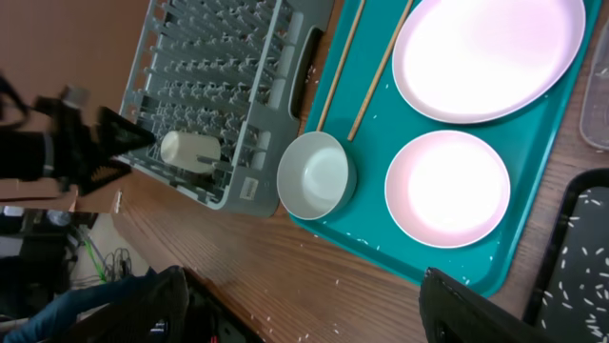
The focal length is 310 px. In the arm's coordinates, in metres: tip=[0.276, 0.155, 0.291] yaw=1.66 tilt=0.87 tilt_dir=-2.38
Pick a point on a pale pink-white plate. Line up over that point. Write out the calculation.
Pale pink-white plate: pixel (447, 181)
Spot straight below the gripper: (467, 251)
Error right in the image ≈ -0.010 m
Error up in the image ≈ 0.075 m
Image right, in the arm's axes = (cos(yaw), sin(yaw)) = (cos(1.66), sin(1.66)) = (-0.089, 0.996)
Image up, in the arm's axes = (-sin(yaw), cos(yaw)) = (-0.996, -0.089)
Move = error right · image right + error up · image up = -0.010 · (-0.089, 0.996) + 0.075 · (-0.996, -0.089) = (-0.074, -0.017) m
New position = tip + move = (0.276, 0.155) + (-0.074, -0.017) = (0.202, 0.138) m
Length of the move = √((-0.074)² + (-0.017)²) = 0.076 m
Lined up already (within 0.02 m)? 0.076 ≥ 0.02, so no
